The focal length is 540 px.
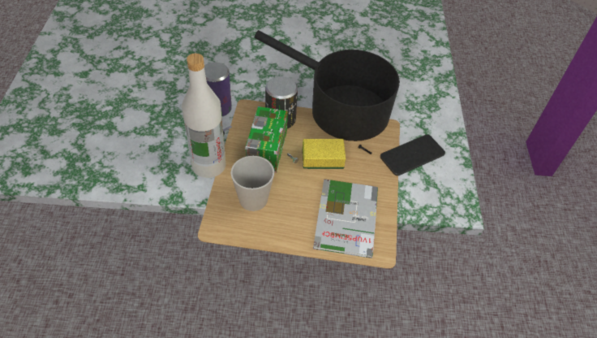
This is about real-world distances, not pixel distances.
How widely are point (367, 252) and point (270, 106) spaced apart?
404 mm

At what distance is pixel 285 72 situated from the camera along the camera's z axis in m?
1.425

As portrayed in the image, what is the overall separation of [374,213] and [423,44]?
2.052 feet

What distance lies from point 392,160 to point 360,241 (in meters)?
0.239

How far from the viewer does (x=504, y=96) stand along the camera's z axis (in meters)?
2.717

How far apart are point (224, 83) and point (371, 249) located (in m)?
0.501

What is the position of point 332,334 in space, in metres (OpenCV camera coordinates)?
(0.119, 0.583, 1.886)

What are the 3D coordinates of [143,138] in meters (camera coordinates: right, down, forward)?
(-0.359, -0.071, 1.256)

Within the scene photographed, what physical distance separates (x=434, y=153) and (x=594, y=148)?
166.0cm

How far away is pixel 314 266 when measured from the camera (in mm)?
2052

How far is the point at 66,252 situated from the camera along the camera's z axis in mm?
2042

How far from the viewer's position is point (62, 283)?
1960 millimetres

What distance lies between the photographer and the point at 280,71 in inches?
56.20

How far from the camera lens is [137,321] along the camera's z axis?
188.4 cm

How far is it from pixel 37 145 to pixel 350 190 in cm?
71.4

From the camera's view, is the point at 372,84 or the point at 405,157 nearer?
the point at 405,157

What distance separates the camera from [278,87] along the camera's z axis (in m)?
1.224

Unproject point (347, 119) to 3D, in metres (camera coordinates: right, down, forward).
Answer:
(0.112, -0.112, 1.225)

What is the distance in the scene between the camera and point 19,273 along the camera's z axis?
1978 millimetres
